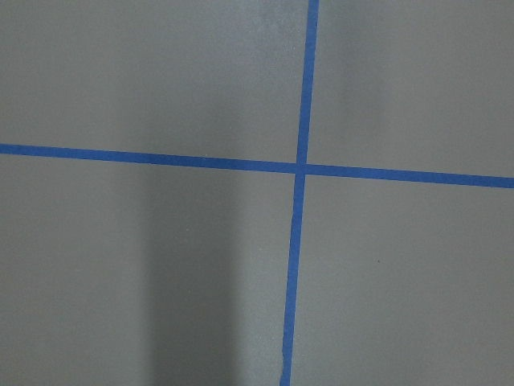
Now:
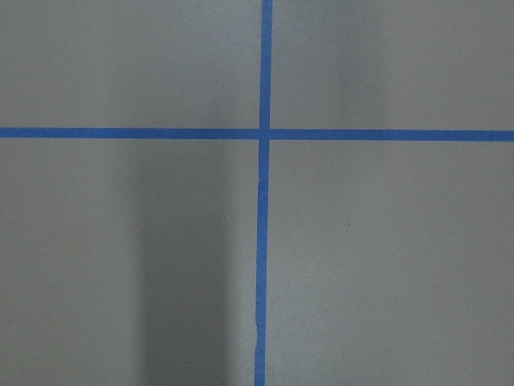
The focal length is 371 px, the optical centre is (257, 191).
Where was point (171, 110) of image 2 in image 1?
[210, 140]
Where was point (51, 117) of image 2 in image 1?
[92, 140]
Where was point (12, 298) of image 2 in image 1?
[42, 316]
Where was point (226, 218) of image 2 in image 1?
[259, 249]
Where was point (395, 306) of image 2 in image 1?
[420, 344]
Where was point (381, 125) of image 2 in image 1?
[416, 166]
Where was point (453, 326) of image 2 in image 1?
[475, 365]
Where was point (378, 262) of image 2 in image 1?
[406, 300]
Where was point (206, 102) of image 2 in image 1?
[245, 134]
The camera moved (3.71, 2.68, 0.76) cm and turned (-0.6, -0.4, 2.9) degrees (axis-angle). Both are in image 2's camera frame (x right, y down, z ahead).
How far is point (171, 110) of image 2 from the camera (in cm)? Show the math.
Same point in image 1: (210, 140)
Lens distortion: small
Without the rotation = (210, 140) rotated by (0.6, 0.4, -2.9) degrees = (210, 138)
Disparity in x = 210 - 171 = 39 px
Pixels from centre = 210 - 257 = -47 px
Depth = (focal length × move right - pixels from centre × move ahead) / disparity = (371 × 3.71 - (-47) × 0.76) / 39 = (1376.41 - (-35.72)) / 39 = 1412.13 / 39 = 36.2 cm
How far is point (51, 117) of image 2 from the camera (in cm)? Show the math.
Same point in image 1: (92, 140)
Lens distortion: small
Without the rotation = (92, 140) rotated by (0.6, 0.4, -2.9) degrees = (92, 145)
Disparity in x = 92 - 51 = 41 px
Pixels from centre = 92 - 257 = -165 px
Depth = (focal length × move right - pixels from centre × move ahead) / disparity = (371 × 3.71 - (-165) × 0.76) / 41 = (1376.41 - (-125.4)) / 41 = 1501.81 / 41 = 36.6 cm
